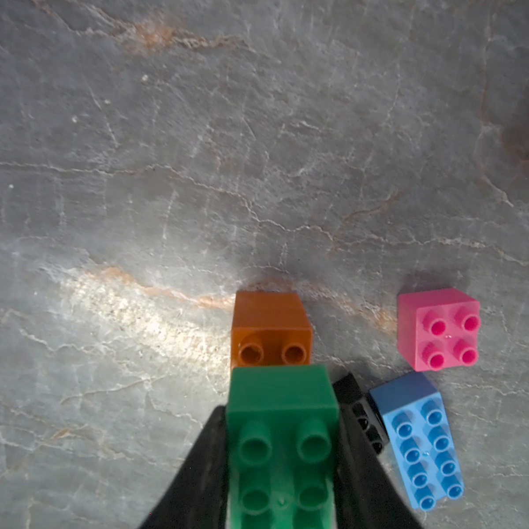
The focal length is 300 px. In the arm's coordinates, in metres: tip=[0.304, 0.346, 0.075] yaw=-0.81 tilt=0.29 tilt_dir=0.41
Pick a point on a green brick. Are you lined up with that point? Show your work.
Green brick: pixel (282, 412)
Where the gripper would land: (279, 426)
Offset right in the image: about 0.000 m
Offset up in the image: about 0.014 m
Image right, in the arm's axes = (cos(yaw), sin(yaw)) = (cos(-0.81), sin(-0.81)) = (0.689, -0.724)
Image up, in the arm's axes = (-sin(yaw), cos(yaw)) = (0.724, 0.689)
Move = offset right * image right + offset up * image up = 0.000 * (0.689, -0.724) + 0.014 * (0.724, 0.689) = (0.010, 0.010) m
New position = tip + move = (0.304, 0.346) + (0.010, 0.010) = (0.314, 0.356) m
Length of the move = sqrt(0.010^2 + 0.010^2) = 0.014 m
Lined up (within 0.02 m)? 0.014 < 0.02, so yes
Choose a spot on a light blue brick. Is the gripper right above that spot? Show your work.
Light blue brick: pixel (408, 401)
Where the gripper would land: (279, 426)
Offset right in the image: about 0.072 m
Offset up in the image: about -0.029 m, ignoring height (the point only appears above the landing spot because of the viewpoint)
Image right, in the arm's axes = (cos(yaw), sin(yaw)) = (cos(-0.81), sin(-0.81)) = (0.689, -0.724)
Image up, in the arm's axes = (-sin(yaw), cos(yaw)) = (0.724, 0.689)
Move = offset right * image right + offset up * image up = 0.072 * (0.689, -0.724) + (-0.029) * (0.724, 0.689) = (0.029, -0.072) m
New position = tip + move = (0.304, 0.346) + (0.029, -0.072) = (0.333, 0.274) m
Length of the move = sqrt(0.029^2 + (-0.072)^2) = 0.078 m
Lined up (within 0.02 m)? 0.078 >= 0.02, so no
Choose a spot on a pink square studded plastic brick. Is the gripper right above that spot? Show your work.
Pink square studded plastic brick: pixel (438, 314)
Where the gripper would land: (279, 426)
Offset right in the image: about 0.080 m
Offset up in the image: about 0.017 m
Image right, in the arm's axes = (cos(yaw), sin(yaw)) = (cos(-0.81), sin(-0.81)) = (0.689, -0.724)
Image up, in the arm's axes = (-sin(yaw), cos(yaw)) = (0.724, 0.689)
Move = offset right * image right + offset up * image up = 0.080 * (0.689, -0.724) + 0.017 * (0.724, 0.689) = (0.067, -0.046) m
New position = tip + move = (0.304, 0.346) + (0.067, -0.046) = (0.371, 0.300) m
Length of the move = sqrt(0.067^2 + (-0.046)^2) = 0.081 m
Lined up (within 0.02 m)? 0.081 >= 0.02, so no
